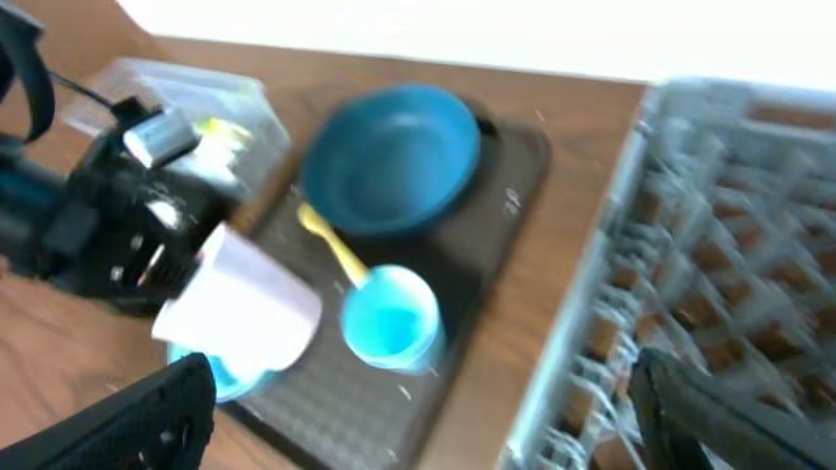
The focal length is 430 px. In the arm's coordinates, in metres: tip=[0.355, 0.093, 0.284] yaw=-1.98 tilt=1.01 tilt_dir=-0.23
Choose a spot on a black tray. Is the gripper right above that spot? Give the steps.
Black tray: at (344, 413)
Where the gripper would land: (519, 466)
Error right in the image ~ -0.152 m
Error up in the image ~ 0.044 m
Image right, in the arm's axes = (cos(yaw), sin(yaw)) = (cos(-1.98), sin(-1.98)) = (-0.398, -0.917)
Image up, in the arm's axes = (-sin(yaw), cos(yaw)) = (0.917, -0.398)
Move = error right * image right + error up * image up = -0.152 * (-0.398, -0.917) + 0.044 * (0.917, -0.398) = (0.101, 0.122) m
Target = tip + move = (0.355, 0.093) + (0.101, 0.122) = (0.456, 0.215) m
Distance to move = sqrt(0.101**2 + 0.122**2) = 0.158 m
Lined up (within 0.02 m)? 0.158 >= 0.02, so no
